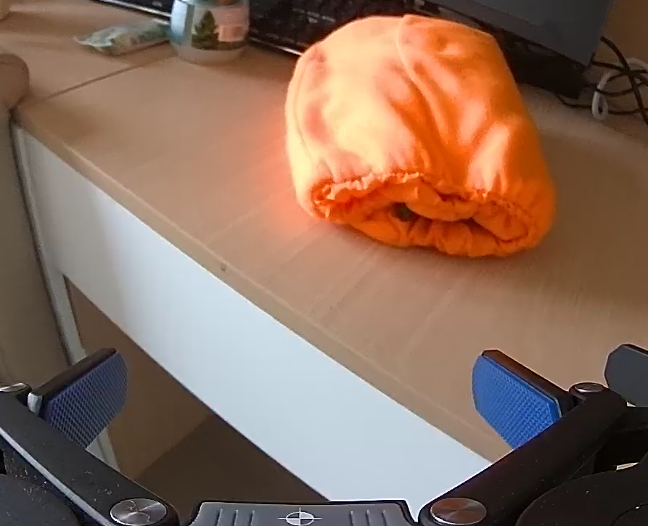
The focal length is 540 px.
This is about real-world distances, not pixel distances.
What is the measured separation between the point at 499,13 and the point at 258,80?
23.8cm

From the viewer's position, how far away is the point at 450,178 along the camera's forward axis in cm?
29.8

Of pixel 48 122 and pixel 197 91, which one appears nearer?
pixel 48 122

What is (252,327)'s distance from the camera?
309mm

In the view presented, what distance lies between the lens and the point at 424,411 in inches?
10.11

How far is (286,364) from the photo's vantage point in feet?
1.00

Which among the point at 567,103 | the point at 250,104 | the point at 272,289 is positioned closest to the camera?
the point at 272,289

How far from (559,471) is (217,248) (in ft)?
0.84

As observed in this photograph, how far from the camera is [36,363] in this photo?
56.0 centimetres

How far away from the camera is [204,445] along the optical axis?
1.01m

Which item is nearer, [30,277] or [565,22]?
[565,22]

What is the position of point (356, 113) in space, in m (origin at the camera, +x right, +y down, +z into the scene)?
(0.020, -0.091, 0.323)

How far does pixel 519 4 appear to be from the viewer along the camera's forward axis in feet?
1.43

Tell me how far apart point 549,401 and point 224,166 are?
305 millimetres

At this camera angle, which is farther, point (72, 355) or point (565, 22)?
point (72, 355)

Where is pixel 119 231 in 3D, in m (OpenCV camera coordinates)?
(-0.141, -0.020, 0.356)

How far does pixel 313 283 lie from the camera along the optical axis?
0.983 feet

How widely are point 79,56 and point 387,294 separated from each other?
387 millimetres

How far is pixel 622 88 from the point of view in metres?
0.52

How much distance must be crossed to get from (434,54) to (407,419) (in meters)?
0.25

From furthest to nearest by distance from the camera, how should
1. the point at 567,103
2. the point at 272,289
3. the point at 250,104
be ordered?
the point at 567,103, the point at 250,104, the point at 272,289

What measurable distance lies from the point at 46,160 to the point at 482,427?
1.178ft

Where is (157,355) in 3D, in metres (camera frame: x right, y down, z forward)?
(-0.136, 0.078, 0.426)
